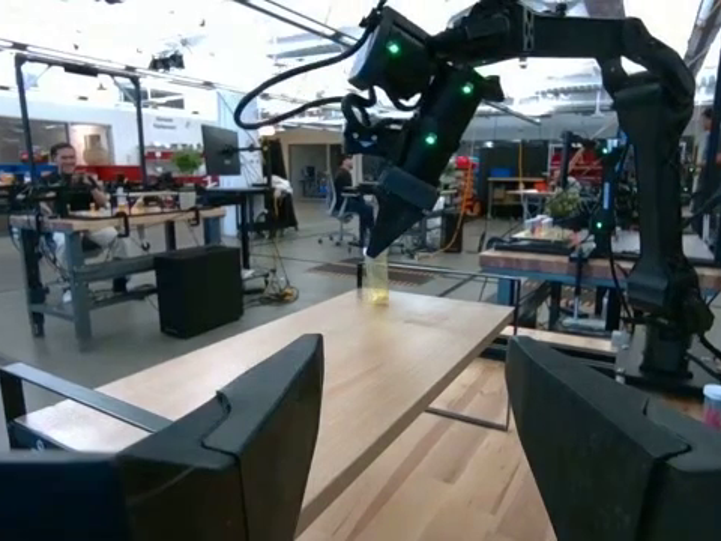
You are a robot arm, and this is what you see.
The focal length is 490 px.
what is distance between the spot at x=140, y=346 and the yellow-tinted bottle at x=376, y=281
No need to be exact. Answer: About 285 cm.
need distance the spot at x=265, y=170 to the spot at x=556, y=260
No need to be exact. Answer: About 348 cm.
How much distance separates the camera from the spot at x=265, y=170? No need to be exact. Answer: About 460 cm.
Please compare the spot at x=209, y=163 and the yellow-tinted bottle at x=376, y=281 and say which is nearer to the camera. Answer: The yellow-tinted bottle at x=376, y=281.
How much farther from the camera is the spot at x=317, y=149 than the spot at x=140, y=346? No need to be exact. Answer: About 212 cm.
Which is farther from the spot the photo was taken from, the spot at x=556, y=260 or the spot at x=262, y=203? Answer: The spot at x=262, y=203.
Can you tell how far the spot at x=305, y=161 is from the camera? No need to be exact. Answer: About 518 cm.
